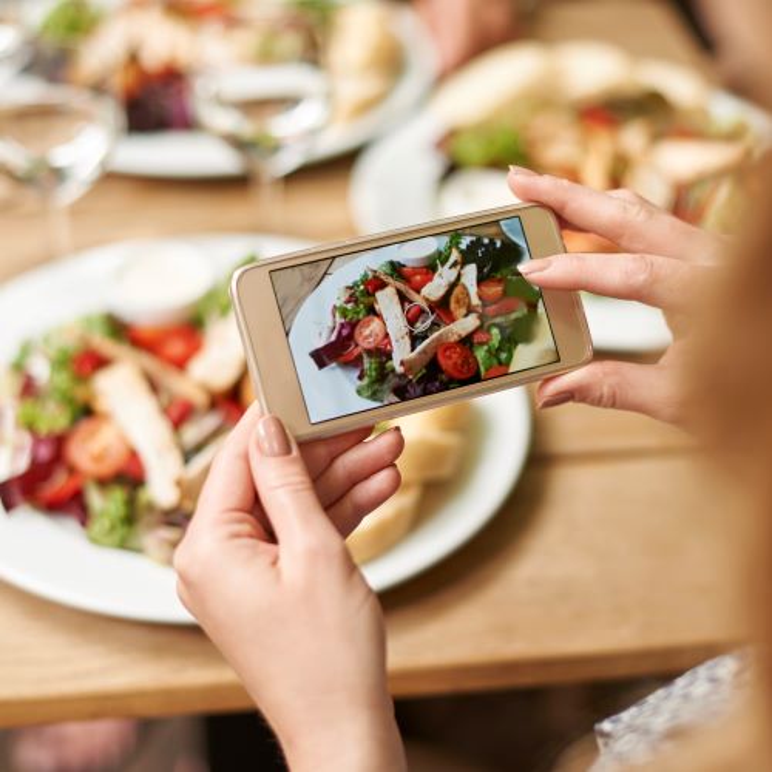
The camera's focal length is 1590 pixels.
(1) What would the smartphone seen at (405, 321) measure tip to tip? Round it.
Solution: Around 0.14 meters
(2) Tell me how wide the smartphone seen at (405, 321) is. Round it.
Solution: Around 0.08 meters
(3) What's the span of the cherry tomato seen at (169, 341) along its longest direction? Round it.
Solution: Around 0.04 meters
